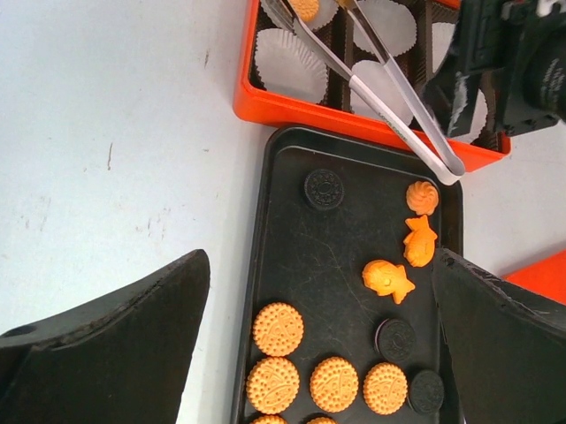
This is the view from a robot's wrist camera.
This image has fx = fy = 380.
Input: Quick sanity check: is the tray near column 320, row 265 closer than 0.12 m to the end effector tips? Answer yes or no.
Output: no
